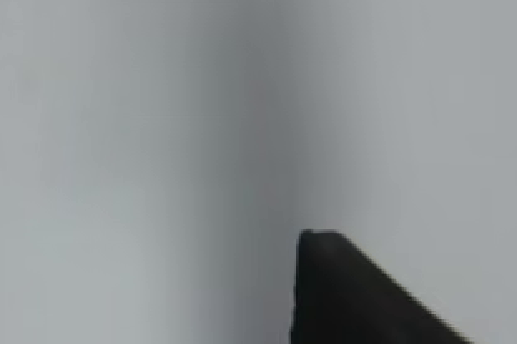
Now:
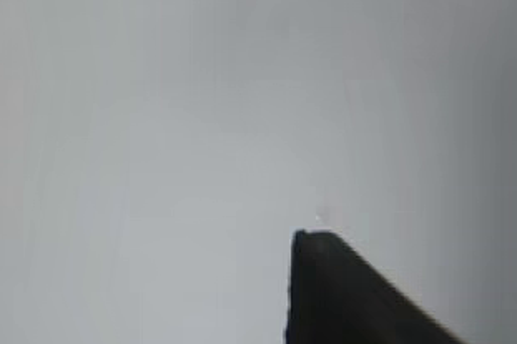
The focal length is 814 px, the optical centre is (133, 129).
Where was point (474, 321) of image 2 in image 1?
[189, 155]
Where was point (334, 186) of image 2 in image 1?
[56, 54]
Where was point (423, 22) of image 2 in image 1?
out of view
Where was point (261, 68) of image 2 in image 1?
out of view
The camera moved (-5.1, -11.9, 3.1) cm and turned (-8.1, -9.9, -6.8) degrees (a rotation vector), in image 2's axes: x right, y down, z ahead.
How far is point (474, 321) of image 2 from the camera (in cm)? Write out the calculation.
Match in image 1: (189, 155)
Lens distortion: small
Without the rotation = (189, 155) rotated by (8.1, 9.9, 6.8) degrees = (337, 54)
Parallax in y = 54 - 321 = -267 px
Pixels from centre = 54 - 129 = -75 px
Depth = (focal length * move down - pixels from centre * move ahead) / parallax = (814 * (-11.9) - (-75) * 3.1) / (-267) = (-9686.6 - (-232.5)) / (-267) = -9454.1 / (-267) = 35.4 cm
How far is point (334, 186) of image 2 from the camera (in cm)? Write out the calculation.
Match in image 1: (56, 54)
Lens distortion: small
Without the rotation = (56, 54) rotated by (8.1, 9.9, 6.8) degrees = (213, -65)
Parallax in y = -65 - 186 = -251 px
Pixels from centre = -65 - 129 = -194 px
Depth = (focal length * move down - pixels from centre * move ahead) / parallax = (814 * (-11.9) - (-194) * 3.1) / (-251) = (-9686.6 - (-601.4)) / (-251) = -9085.2 / (-251) = 36.2 cm
